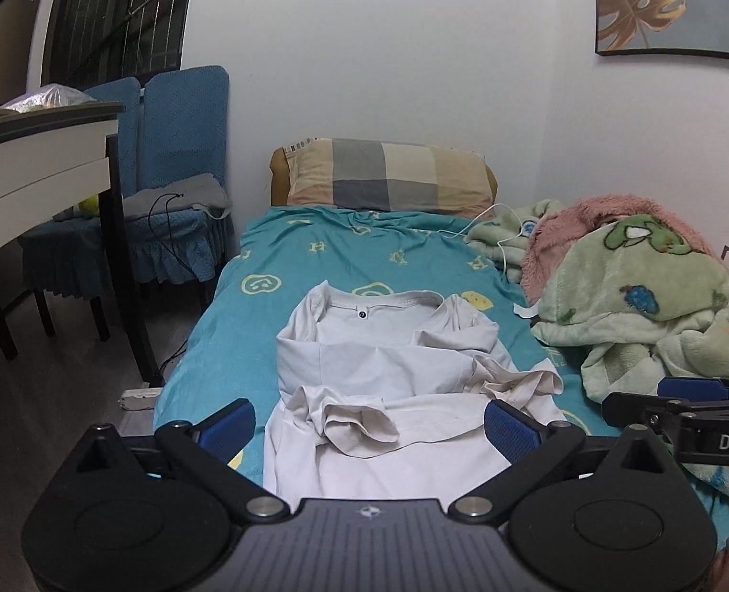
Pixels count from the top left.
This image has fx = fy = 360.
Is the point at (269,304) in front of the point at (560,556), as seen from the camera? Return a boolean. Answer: False
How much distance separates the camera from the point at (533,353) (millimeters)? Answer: About 556 millimetres
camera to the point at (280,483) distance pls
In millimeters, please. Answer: About 294 millimetres
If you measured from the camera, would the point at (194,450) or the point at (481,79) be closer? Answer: The point at (194,450)
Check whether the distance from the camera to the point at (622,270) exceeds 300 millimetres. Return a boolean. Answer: True
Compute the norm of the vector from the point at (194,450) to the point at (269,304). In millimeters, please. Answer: About 556 millimetres
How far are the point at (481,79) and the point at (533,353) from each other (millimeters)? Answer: About 1257 millimetres
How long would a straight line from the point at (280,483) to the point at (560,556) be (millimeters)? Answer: About 307 millimetres
